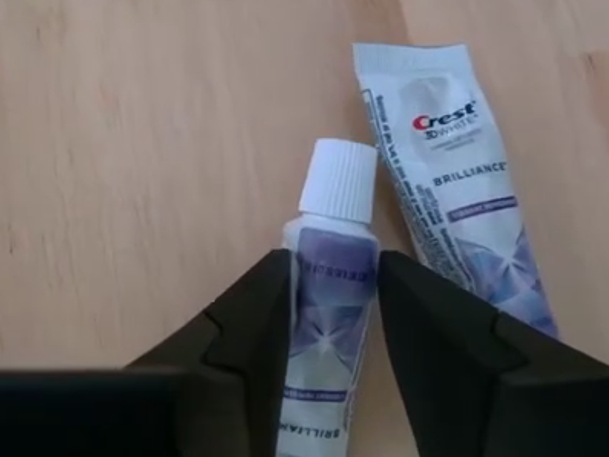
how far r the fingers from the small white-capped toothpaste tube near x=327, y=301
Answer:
0.7 centimeters
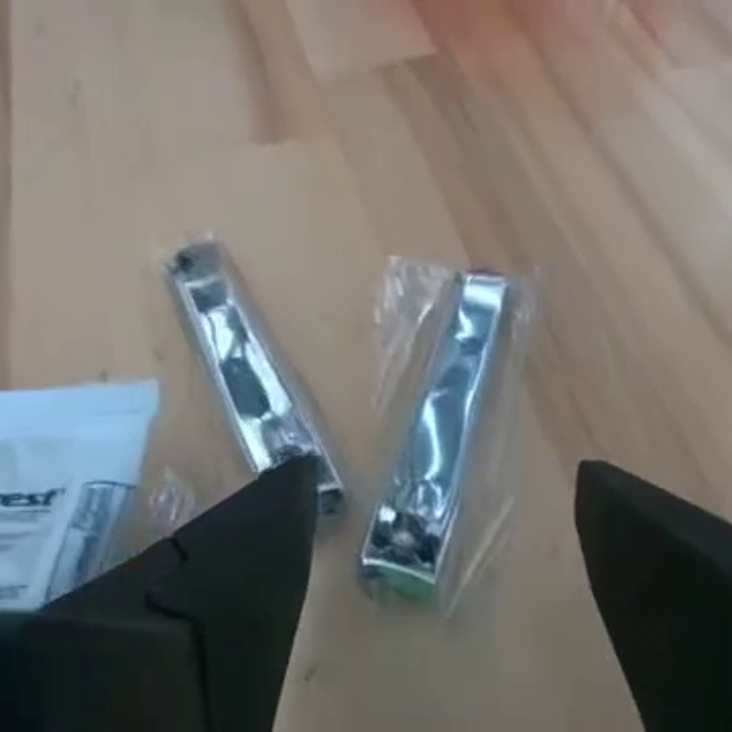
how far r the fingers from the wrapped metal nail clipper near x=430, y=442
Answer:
2.1 centimeters
